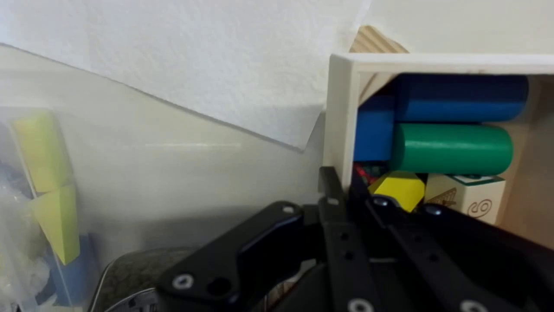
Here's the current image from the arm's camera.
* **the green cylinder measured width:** 27 millimeters
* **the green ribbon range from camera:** green ribbon not visible
